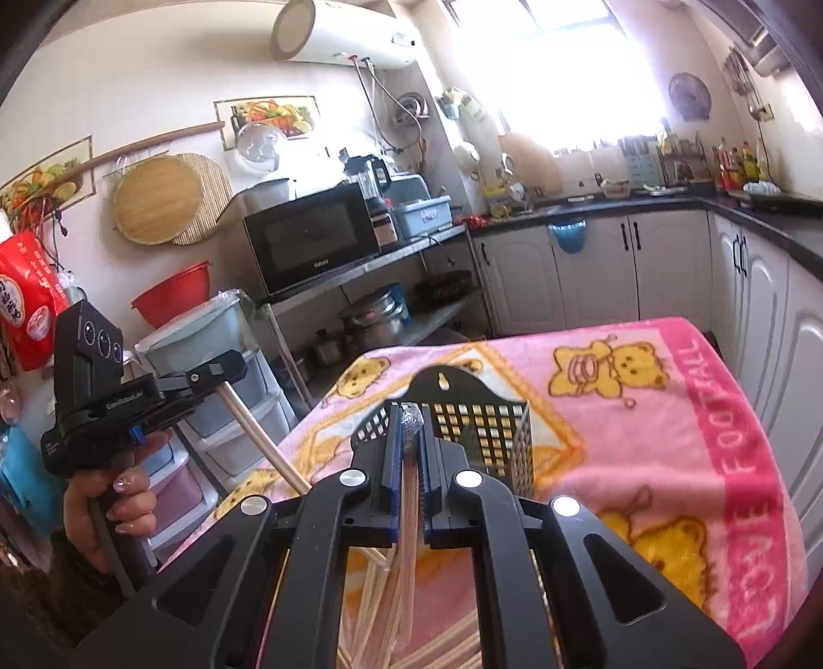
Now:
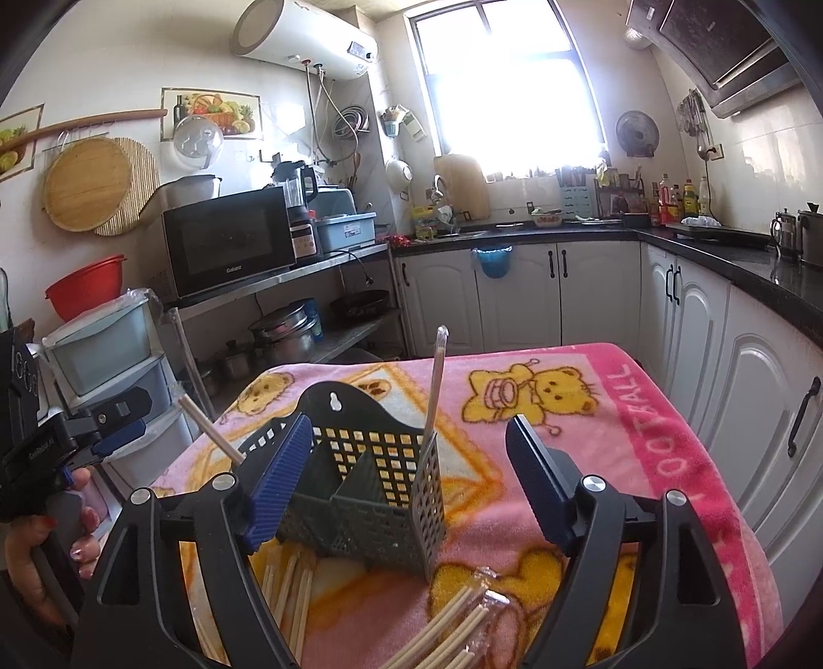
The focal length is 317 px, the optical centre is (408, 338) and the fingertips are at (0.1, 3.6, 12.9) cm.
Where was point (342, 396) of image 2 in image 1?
[449, 376]
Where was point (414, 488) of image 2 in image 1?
[512, 453]
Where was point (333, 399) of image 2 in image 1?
[441, 379]
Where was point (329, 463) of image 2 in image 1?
[436, 436]
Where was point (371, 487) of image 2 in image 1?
[474, 455]
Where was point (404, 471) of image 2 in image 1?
[501, 439]
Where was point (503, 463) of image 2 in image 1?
[585, 432]
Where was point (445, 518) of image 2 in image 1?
[534, 481]
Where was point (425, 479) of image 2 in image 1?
[520, 445]
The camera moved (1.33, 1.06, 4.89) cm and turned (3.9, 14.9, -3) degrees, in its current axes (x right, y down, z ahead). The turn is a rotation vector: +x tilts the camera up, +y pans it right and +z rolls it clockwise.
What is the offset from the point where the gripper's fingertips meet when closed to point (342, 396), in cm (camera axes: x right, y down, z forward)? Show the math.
Same point in image 1: (449, 376)
Lens distortion: too large to triangulate
Estimated depth ≈ 25.8 cm
Right of the camera ≈ -5.5 cm
Down from the camera ≈ 4.8 cm
From the fingertips = (right, down, depth) - fingertips = (-5.5, 4.8, 25.8) - (0.1, 3.6, 12.9) = (-5.6, 1.2, 12.9) cm
Between the fingers? no
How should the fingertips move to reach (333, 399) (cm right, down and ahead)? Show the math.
Same point in image 1: (441, 379)
Lens distortion: too large to triangulate
Estimated depth ≈ 26.3 cm
Right of the camera ≈ -6.5 cm
Down from the camera ≈ 5.2 cm
From the fingertips = (right, down, depth) - fingertips = (-6.5, 5.2, 26.3) - (0.1, 3.6, 12.9) = (-6.6, 1.6, 13.4) cm
Between the fingers? no
